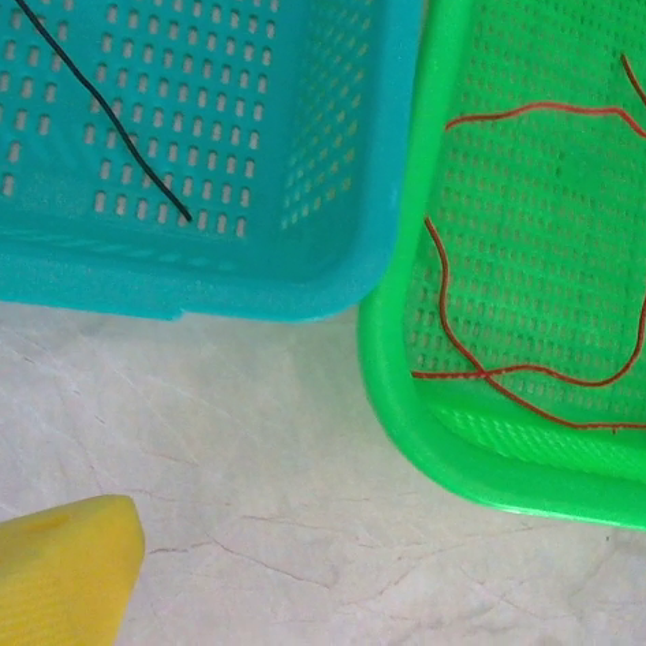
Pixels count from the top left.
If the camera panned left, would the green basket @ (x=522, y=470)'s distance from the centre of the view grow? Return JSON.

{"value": "yes"}

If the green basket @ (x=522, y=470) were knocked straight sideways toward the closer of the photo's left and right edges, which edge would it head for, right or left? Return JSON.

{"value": "right"}

